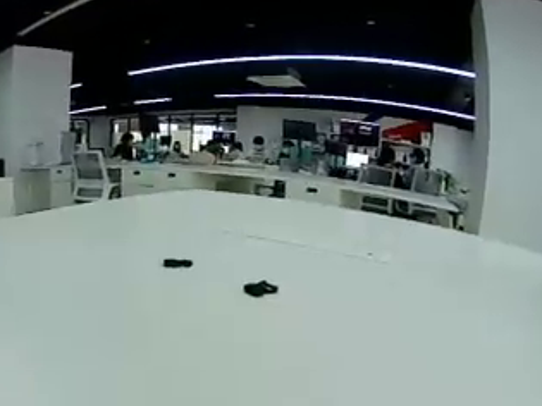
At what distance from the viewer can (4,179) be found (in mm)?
1768

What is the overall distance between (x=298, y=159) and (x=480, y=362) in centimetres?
526.9

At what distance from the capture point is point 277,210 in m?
0.867

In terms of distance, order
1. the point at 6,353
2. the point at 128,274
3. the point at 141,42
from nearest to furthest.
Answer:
the point at 6,353 → the point at 128,274 → the point at 141,42

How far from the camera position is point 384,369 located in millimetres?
225

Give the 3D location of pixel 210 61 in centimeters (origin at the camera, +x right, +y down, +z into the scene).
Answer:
(-77.9, -211.8, 498.5)

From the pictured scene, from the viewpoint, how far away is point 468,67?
401.7cm

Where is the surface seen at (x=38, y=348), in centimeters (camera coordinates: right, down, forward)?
(-15.6, 9.4, 19.2)

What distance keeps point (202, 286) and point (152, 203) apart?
54.3 centimetres

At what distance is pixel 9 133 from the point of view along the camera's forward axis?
145.47 inches

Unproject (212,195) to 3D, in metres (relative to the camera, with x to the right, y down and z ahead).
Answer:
(-0.172, -0.024, 1.064)

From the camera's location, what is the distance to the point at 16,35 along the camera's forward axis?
11.708 ft

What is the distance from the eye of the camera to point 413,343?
266 millimetres

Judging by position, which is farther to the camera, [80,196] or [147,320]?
[80,196]

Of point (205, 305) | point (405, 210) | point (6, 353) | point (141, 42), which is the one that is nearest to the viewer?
point (6, 353)

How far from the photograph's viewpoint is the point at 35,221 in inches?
23.57

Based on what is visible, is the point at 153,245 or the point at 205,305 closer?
the point at 205,305

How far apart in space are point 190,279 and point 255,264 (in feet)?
0.320

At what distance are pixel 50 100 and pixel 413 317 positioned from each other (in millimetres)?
5188

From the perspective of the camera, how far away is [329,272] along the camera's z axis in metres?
0.429

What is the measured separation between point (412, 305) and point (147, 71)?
574.5 centimetres

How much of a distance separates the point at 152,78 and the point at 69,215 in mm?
5288

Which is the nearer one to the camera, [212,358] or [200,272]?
[212,358]
